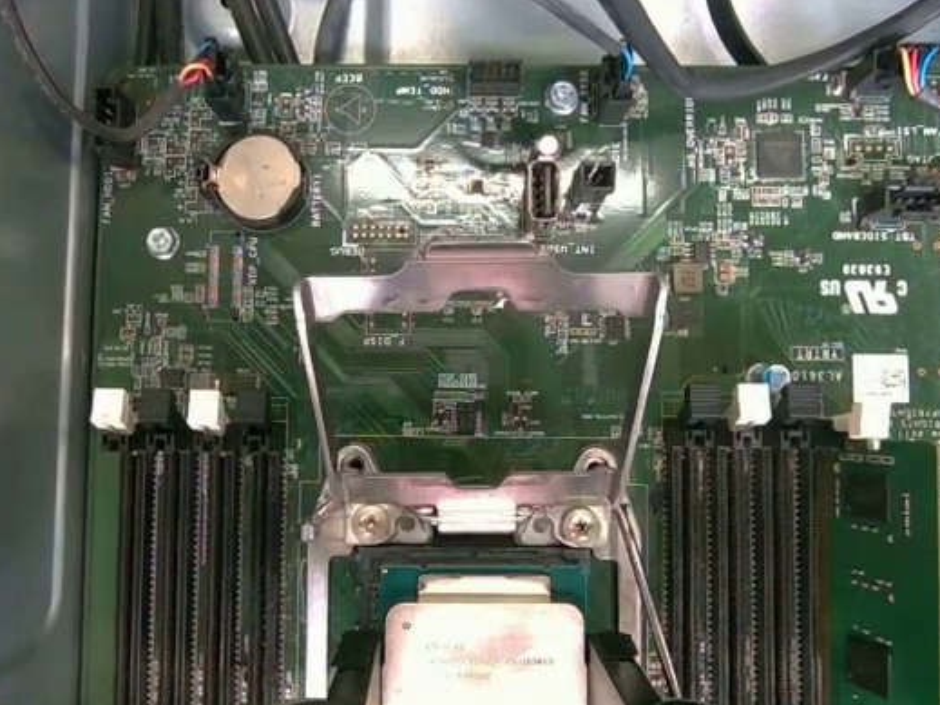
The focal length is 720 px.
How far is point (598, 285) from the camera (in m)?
0.168
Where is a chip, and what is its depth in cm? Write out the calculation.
Position in the image: (777, 147)
Edges: (756, 154), (803, 154)
Apparent size = 803 - 756 = 47 px
True size ~ 1.1 cm
Depth = focal length * true size / apparent size = 720 * 1.1 / 47 = 16.9 cm
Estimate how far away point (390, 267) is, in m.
0.169
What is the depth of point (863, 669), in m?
0.145
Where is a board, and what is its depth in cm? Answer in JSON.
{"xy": [738, 196], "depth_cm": 16.9}
